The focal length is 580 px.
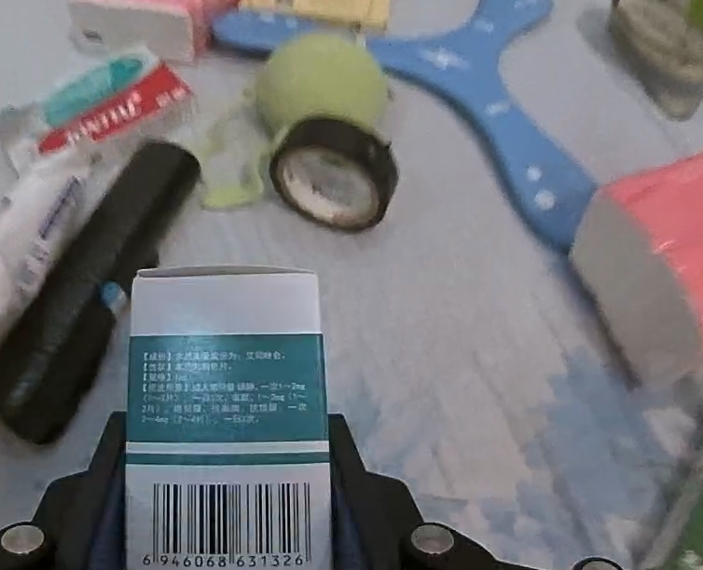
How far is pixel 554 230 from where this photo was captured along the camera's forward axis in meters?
0.273

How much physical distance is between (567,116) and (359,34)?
14.1 cm

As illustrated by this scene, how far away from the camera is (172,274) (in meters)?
0.103

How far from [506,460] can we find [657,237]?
0.107 m

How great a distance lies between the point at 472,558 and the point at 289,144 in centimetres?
19.4

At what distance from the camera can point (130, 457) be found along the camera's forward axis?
9.0 cm

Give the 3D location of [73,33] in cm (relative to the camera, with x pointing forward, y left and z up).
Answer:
(34.9, 19.2, 18.4)

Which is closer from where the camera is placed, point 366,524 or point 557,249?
point 366,524

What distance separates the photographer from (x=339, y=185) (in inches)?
10.28

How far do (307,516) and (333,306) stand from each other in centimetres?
16.1

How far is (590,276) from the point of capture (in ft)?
0.824

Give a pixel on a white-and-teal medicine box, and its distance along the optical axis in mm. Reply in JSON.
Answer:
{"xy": [227, 389], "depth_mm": 97}

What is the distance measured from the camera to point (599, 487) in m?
0.217

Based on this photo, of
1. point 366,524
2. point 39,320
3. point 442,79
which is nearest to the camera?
point 366,524

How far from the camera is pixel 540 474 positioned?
0.717 ft

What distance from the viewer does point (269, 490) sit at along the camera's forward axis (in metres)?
0.092

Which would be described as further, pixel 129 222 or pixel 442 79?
pixel 442 79

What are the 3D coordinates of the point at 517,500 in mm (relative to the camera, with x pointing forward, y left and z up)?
(212, -69, -84)
